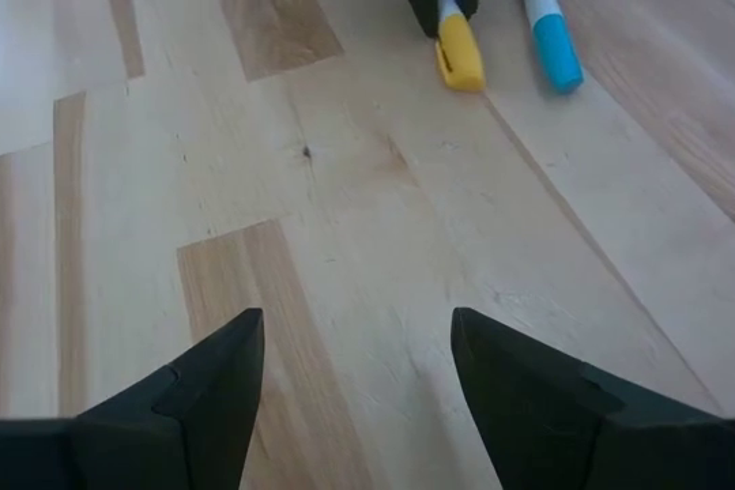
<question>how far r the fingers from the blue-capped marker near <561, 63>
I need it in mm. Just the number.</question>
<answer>139</answer>
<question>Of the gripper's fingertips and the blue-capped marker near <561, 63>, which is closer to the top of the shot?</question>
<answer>the blue-capped marker near <561, 63></answer>
